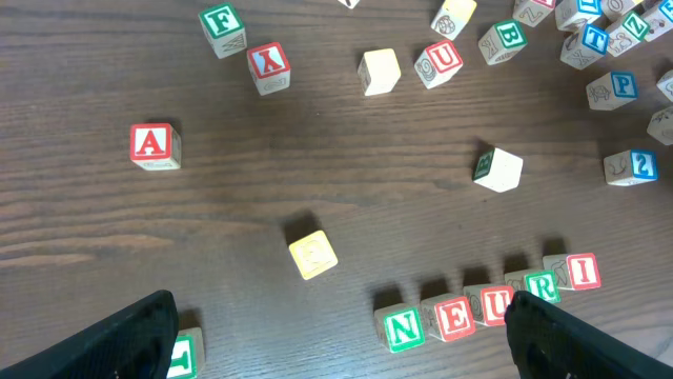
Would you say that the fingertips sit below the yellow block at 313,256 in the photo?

Yes.

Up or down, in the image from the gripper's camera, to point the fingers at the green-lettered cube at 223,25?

Nudge it up.

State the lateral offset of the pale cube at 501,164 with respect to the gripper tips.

Should be 15.0 centimetres to the right.

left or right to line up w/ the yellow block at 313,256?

It's left for the yellow block at 313,256.

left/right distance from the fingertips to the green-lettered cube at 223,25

10.1 centimetres to the left, roughly.

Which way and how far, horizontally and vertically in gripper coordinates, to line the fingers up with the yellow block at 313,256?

You'd move 1.9 centimetres to the left and 9.4 centimetres down.

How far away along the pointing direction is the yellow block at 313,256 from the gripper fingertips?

14.8 centimetres ahead.

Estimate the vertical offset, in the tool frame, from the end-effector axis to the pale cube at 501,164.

The TCP, moving up or down in the gripper's frame to center on the pale cube at 501,164, needs to go 4.6 centimetres down.

